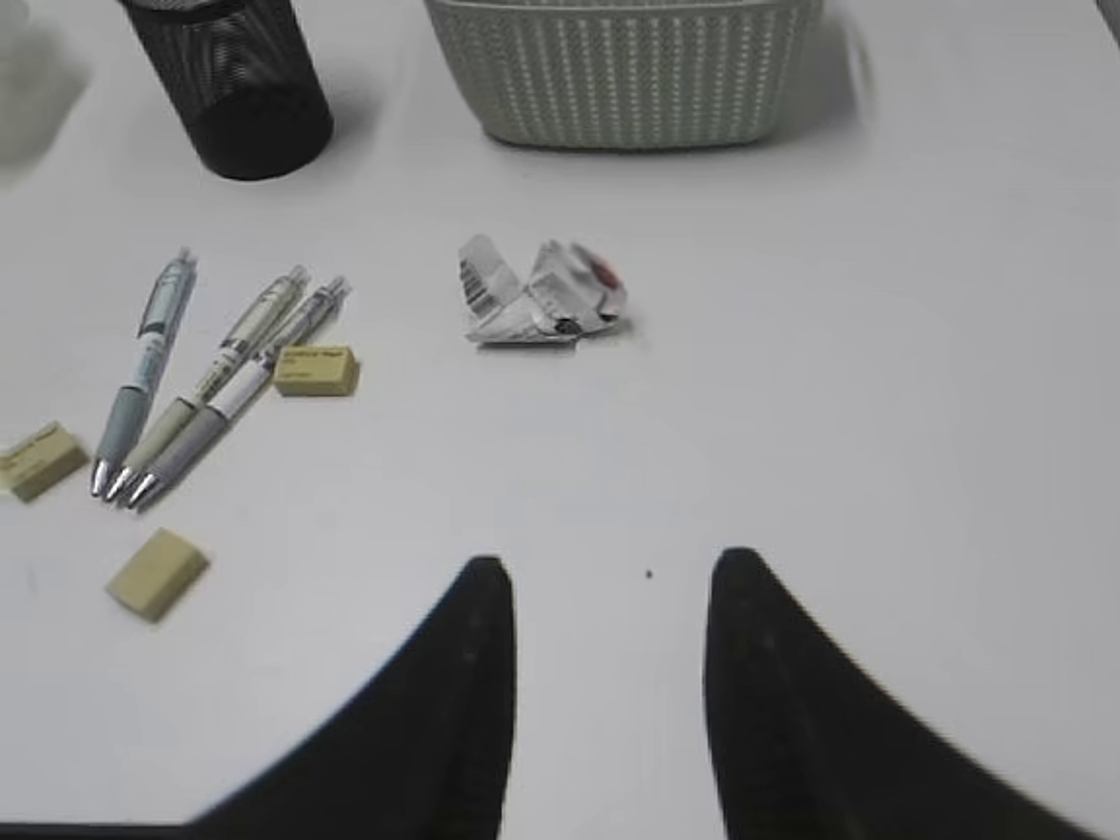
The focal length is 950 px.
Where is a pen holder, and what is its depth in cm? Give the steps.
Pixel: (232, 59)
Opposite edges: (173, 102), (301, 36)
Span in the image = √((301 - 173)² + (102 - 36)²) = 144 px
Actual span ≈ 7.2 cm
Distance from the camera = focal length · actual span / span in the image = 950 · 7.2 / 144 = 47.5 cm
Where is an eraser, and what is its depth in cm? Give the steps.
Pixel: (166, 564)
Opposite edges: (134, 554), (179, 594)
Span in the image = √((179 - 134)² + (594 - 554)²) = 60 px
Actual span ≈ 2.4 cm
Distance from the camera = focal length · actual span / span in the image = 950 · 2.4 / 60 = 38.0 cm
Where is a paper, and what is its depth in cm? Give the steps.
Pixel: (572, 300)
Opposite edges: (465, 289), (625, 289)
Span in the image = 625 - 465 = 160 px
Actual span ≈ 7.4 cm
Distance from the camera = focal length · actual span / span in the image = 950 · 7.4 / 160 = 43.9 cm
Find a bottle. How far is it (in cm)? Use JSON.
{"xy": [41, 82], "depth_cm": 56.8}
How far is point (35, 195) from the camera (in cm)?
51.1
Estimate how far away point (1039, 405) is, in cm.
40.3
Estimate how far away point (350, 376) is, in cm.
42.7
